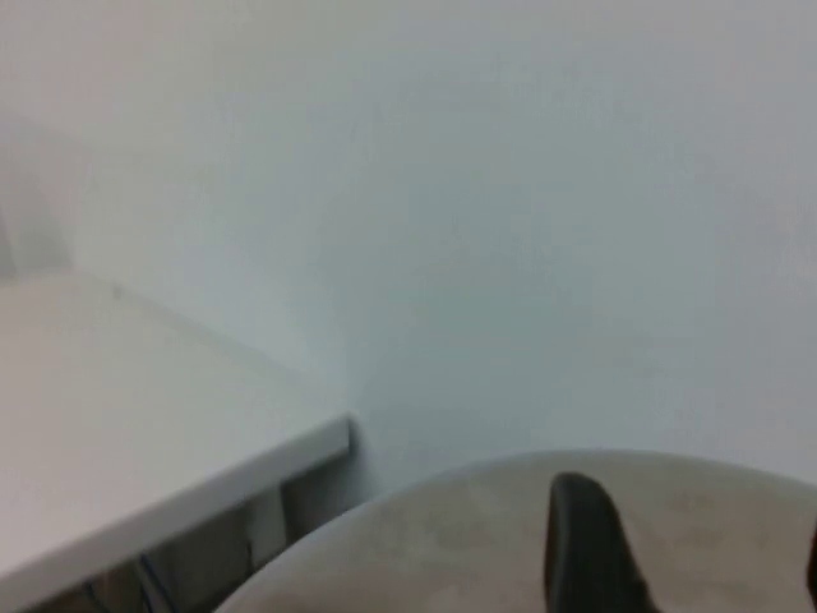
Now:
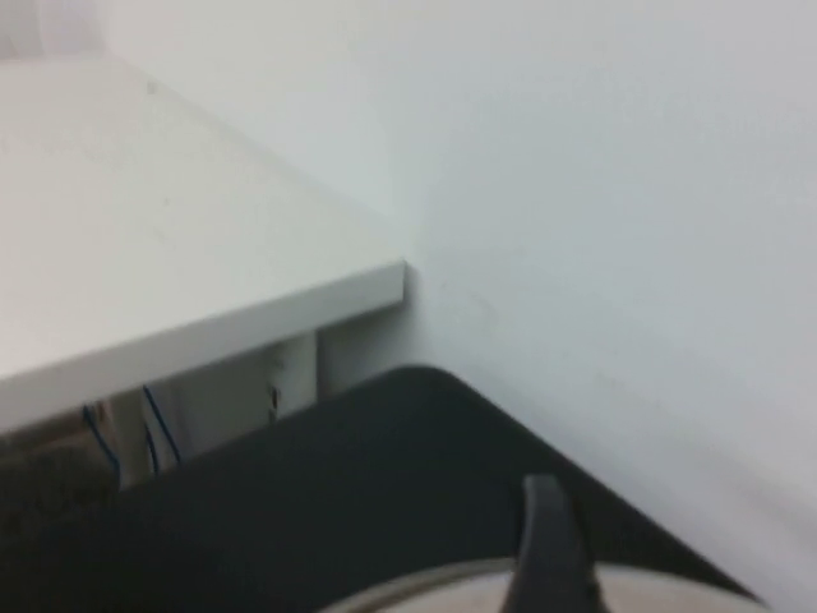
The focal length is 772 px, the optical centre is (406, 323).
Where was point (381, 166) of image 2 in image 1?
[315, 336]
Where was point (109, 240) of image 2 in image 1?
[88, 436]
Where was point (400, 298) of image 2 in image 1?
[346, 445]
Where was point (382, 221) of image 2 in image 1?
[323, 381]
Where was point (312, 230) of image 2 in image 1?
[263, 397]
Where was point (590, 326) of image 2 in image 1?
[496, 454]
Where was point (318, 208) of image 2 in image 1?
[268, 376]
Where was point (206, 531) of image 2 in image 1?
out of view
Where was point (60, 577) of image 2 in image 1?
out of view
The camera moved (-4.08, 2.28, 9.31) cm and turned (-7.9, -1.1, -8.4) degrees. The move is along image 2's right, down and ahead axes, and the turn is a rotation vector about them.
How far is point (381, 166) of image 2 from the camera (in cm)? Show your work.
Same point in image 1: (315, 336)
Lens distortion: small
Without the rotation = (315, 336) rotated by (7.9, 1.1, 8.4) degrees = (336, 217)
Disparity in y = 217 - 166 = 51 px
Pixels from centre = 217 - 323 = -106 px
Depth = (focal length * move down - pixels from centre * move ahead) / disparity = (772 * 2.28 - (-106) * 9.31) / 51 = (1760.16 - (-986.86)) / 51 = 2747.02 / 51 = 53.9 cm
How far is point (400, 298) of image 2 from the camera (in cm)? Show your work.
Same point in image 1: (346, 445)
Lens distortion: small
Without the rotation = (346, 445) rotated by (7.9, 1.1, 8.4) degrees = (352, 329)
Disparity in x = 352 - 400 = -48 px
Pixels from centre = 352 - 406 = -54 px
Depth = (focal length * move right - pixels from centre * move ahead) / disparity = (772 * (-4.08) - (-54) * 9.31) / (-48) = (-3149.76 - (-502.74)) / (-48) = -2647.02 / (-48) = 55.1 cm
